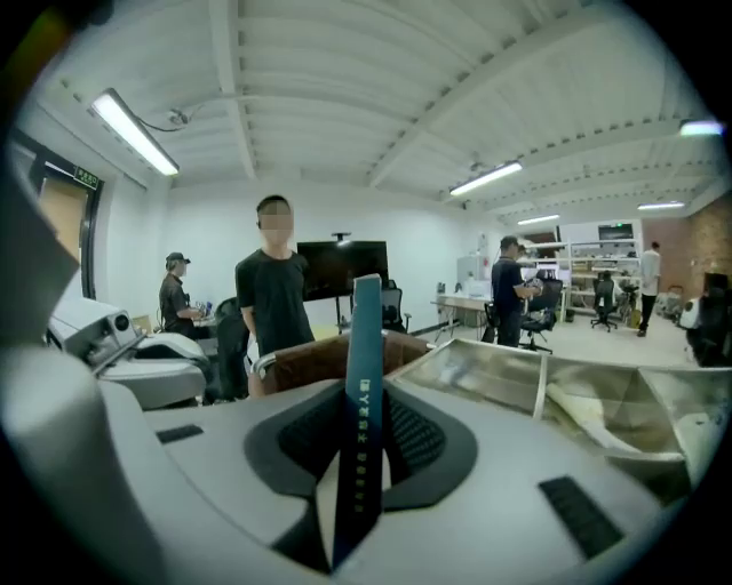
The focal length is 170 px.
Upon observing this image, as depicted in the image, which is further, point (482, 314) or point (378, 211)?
point (482, 314)

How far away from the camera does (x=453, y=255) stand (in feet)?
10.82

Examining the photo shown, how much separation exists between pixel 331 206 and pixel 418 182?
1.61 m

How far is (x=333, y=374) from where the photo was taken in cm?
55.1

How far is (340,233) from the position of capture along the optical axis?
2226mm

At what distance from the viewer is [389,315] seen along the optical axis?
8.768 feet

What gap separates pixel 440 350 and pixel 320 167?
2.77m

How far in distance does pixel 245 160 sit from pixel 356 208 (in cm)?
162.7

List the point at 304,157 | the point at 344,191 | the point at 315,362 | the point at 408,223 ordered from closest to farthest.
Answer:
the point at 315,362, the point at 304,157, the point at 344,191, the point at 408,223

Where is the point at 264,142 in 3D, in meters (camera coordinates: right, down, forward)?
(-1.165, -1.745, 1.477)

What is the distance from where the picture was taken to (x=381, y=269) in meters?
2.42

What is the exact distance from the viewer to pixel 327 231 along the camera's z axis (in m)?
2.36

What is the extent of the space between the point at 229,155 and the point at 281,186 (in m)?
0.82

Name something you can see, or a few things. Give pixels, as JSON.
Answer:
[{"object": "slim teal box", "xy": [365, 344]}]

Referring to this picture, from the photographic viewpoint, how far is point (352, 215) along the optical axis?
247.0 centimetres

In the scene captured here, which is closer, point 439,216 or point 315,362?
point 315,362

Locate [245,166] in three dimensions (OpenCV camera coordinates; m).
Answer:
(-1.472, -1.551, 1.609)

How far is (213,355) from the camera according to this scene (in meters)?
1.68
